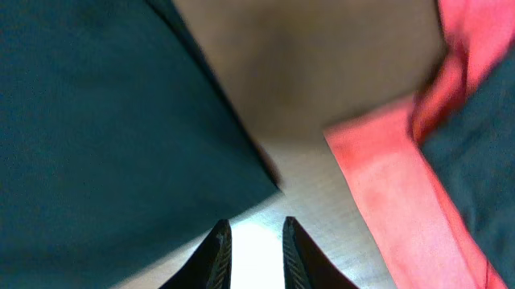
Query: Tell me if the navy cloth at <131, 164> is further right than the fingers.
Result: No.
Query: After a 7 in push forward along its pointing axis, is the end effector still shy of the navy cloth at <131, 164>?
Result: No.
